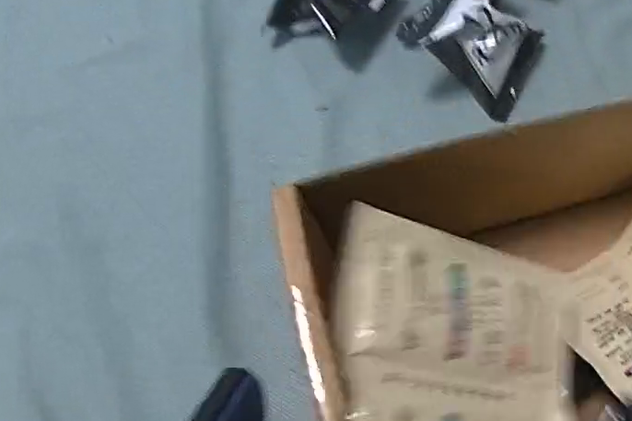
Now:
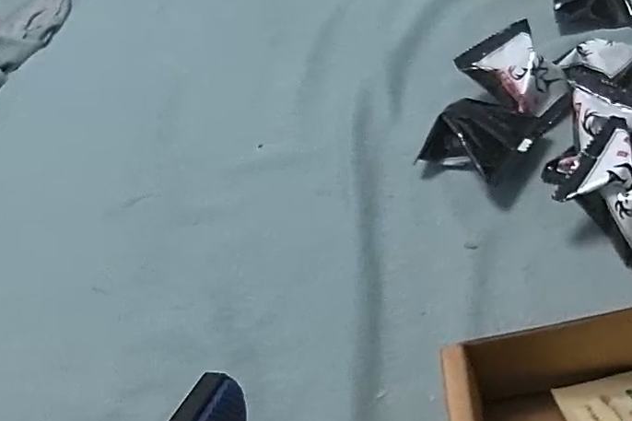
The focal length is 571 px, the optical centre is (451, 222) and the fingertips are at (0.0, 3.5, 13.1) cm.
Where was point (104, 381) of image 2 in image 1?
out of view
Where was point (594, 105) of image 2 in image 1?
out of view
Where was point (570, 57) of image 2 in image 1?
out of view
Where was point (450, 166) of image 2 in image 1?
[300, 32]
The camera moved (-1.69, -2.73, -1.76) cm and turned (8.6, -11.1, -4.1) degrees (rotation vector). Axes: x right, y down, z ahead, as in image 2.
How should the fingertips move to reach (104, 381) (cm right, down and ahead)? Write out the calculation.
In image 1: out of view, so can't triangulate
Estimated depth ≈ 26.2 cm
Right of the camera ≈ -19.0 cm
Down from the camera ≈ 8.7 cm
Offset = (right, down, depth) - fingertips = (-19.0, 8.7, 26.2) - (0.0, 3.5, 13.1) = (-19.0, 5.2, 13.1) cm
Between the fingers? no
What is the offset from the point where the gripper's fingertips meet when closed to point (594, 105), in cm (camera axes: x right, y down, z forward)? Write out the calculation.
In image 1: out of view, so can't triangulate
Estimated depth ≈ 29.2 cm
Right of the camera ≈ 7.6 cm
Down from the camera ≈ -6.2 cm
Offset = (right, down, depth) - fingertips = (7.6, -6.2, 29.2) - (0.0, 3.5, 13.1) = (7.6, -9.7, 16.1) cm
Between the fingers? no
